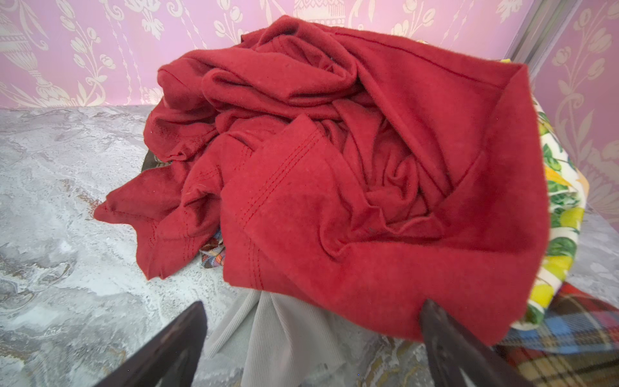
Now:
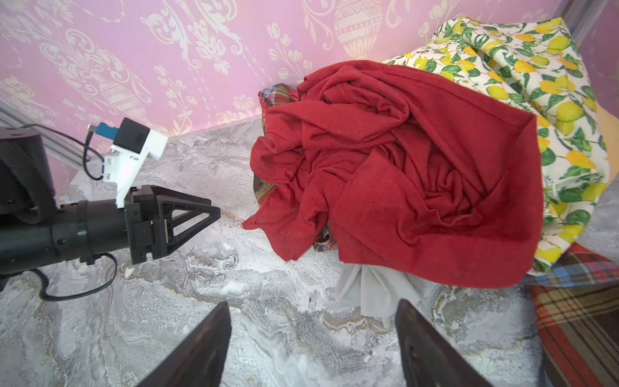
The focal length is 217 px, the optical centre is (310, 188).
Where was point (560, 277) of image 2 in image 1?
[558, 335]
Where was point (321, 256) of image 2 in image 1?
[209, 277]
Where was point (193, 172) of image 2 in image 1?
[75, 144]
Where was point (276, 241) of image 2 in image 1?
[144, 245]
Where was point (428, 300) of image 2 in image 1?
[357, 364]
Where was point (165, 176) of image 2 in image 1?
[30, 143]
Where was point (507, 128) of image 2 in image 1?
[483, 91]
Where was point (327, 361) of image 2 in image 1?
out of view
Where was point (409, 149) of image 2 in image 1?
[352, 125]
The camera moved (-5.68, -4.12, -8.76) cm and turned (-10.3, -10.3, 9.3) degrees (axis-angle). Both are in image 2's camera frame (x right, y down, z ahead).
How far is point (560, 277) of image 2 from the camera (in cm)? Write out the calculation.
Match in image 1: (558, 335)
Lens distortion: small, but non-square pixels can throw off triangulation
Depth ≈ 18.1 cm
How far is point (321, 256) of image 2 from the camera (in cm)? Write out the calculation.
Match in image 1: (209, 277)
Lens distortion: small
Corrected for the turn = (209, 277) rotated by (10.3, 10.3, -9.3) degrees = (268, 241)
Disparity in x = 268 - 321 = -53 px
Pixels from centre = 268 - 310 = -42 px
Depth = (focal length * move right - pixels from centre * move ahead) / disparity = (217 * (-5.68) - (-42) * (-8.76)) / (-53) = (-1232.56 - 367.92) / (-53) = -1600.48 / (-53) = 30.2 cm
